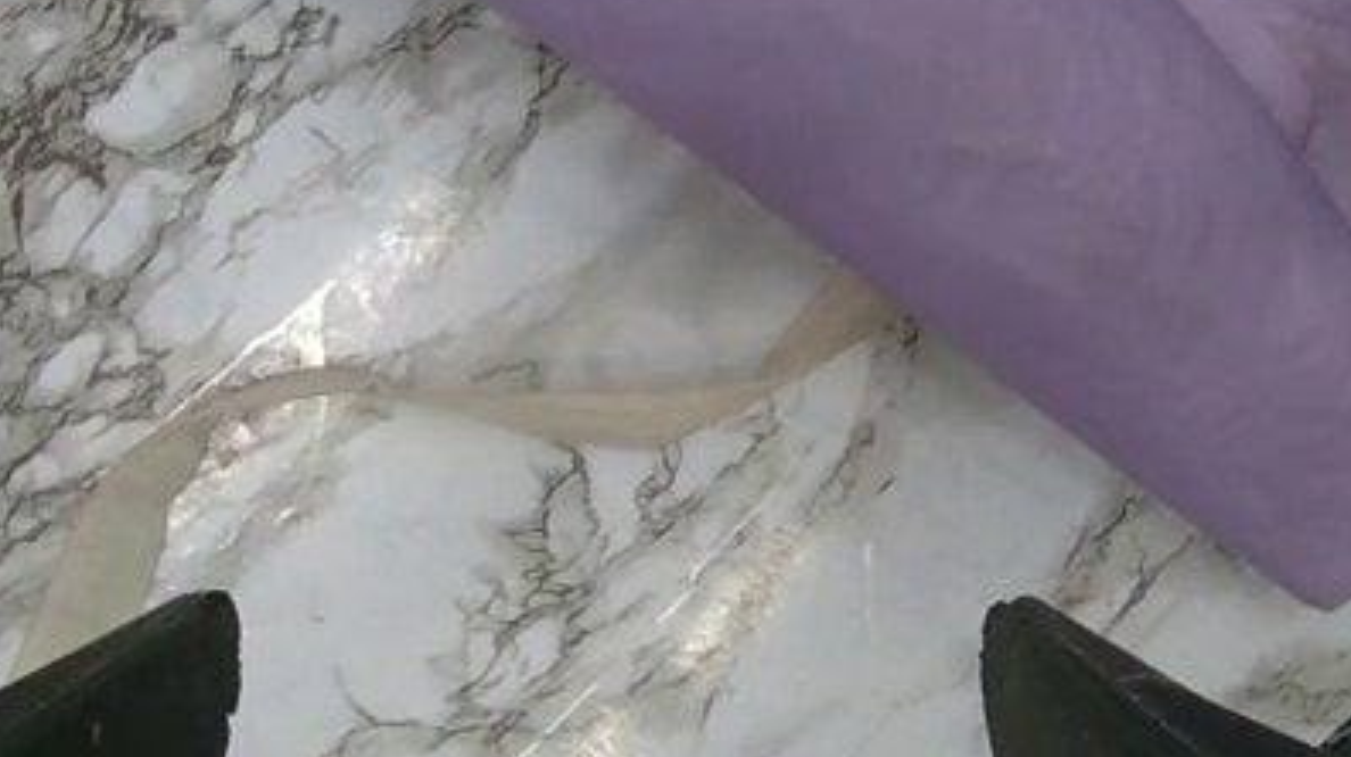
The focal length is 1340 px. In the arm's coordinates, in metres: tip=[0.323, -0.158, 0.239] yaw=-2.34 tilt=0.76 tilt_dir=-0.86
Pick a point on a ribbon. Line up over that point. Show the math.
Ribbon: at (516, 414)
Where the gripper would land: (565, 432)
Offset right in the image ≈ -0.013 m
Offset up in the image ≈ 0.005 m
Image right, in the arm's axes = (cos(yaw), sin(yaw)) = (cos(-2.34), sin(-2.34)) = (-0.696, -0.718)
Image up, in the arm's axes = (-sin(yaw), cos(yaw)) = (0.718, -0.696)
Move = offset right × image right + offset up × image up = -0.013 × (-0.696, -0.718) + 0.005 × (0.718, -0.696) = (0.013, 0.006) m
Goal = tip + move = (0.323, -0.158) + (0.013, 0.006) = (0.336, -0.152) m
Distance to move = √(0.013² + 0.006²) = 0.014 m
Already lined up (within 0.02 m)? 0.014 < 0.02, so yes
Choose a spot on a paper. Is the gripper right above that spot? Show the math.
Paper: at (994, 66)
Where the gripper would land: (565, 432)
Offset right in the image ≈ 0.093 m
Offset up in the image ≈ 0.087 m
Image right, in the arm's axes = (cos(yaw), sin(yaw)) = (cos(-2.34), sin(-2.34)) = (-0.696, -0.718)
Image up, in the arm's axes = (-sin(yaw), cos(yaw)) = (0.718, -0.696)
Move = offset right × image right + offset up × image up = 0.093 × (-0.696, -0.718) + 0.087 × (0.718, -0.696) = (-0.002, -0.127) m
Goal = tip + move = (0.323, -0.158) + (-0.002, -0.127) = (0.321, -0.285) m
Distance to move = √((-0.002)² + (-0.127)²) = 0.127 m
Lined up (within 0.02 m)? 0.127 ≥ 0.02, so no
